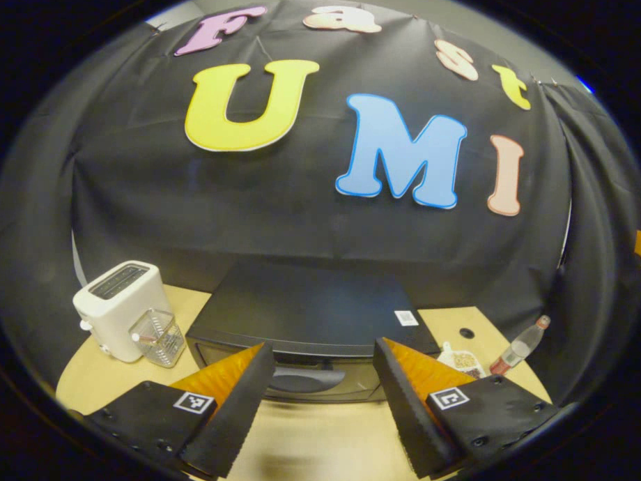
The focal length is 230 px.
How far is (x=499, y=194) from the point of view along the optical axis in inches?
20.97

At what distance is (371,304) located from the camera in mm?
350

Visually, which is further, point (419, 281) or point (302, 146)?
point (419, 281)

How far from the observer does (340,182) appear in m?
0.52

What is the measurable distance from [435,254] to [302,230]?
0.40 meters

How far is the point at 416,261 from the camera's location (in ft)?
1.99

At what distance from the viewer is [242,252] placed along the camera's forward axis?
55.8cm

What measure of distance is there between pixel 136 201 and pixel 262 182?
0.39 m

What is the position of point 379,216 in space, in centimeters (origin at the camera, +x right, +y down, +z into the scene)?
(15.2, -7.1, 55.8)

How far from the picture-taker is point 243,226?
0.53 meters

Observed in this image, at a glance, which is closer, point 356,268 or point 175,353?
point 175,353

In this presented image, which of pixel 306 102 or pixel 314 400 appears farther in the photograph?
pixel 306 102

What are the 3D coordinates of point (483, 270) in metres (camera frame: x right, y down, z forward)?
(0.582, 0.114, 0.630)

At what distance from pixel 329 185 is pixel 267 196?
154mm

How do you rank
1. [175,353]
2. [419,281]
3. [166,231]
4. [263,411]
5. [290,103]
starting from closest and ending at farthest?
[263,411]
[175,353]
[290,103]
[166,231]
[419,281]

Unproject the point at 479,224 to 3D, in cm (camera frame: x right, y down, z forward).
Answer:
(50.0, -6.0, 57.2)

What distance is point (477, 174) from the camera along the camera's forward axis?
0.51 metres

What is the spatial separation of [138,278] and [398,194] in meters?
0.66

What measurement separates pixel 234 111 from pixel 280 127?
0.432 ft

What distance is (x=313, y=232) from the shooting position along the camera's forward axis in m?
0.56

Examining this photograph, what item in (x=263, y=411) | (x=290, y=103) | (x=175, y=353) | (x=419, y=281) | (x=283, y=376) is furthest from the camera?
(x=419, y=281)

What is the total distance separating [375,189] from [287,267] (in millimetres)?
303

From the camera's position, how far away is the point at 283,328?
271mm
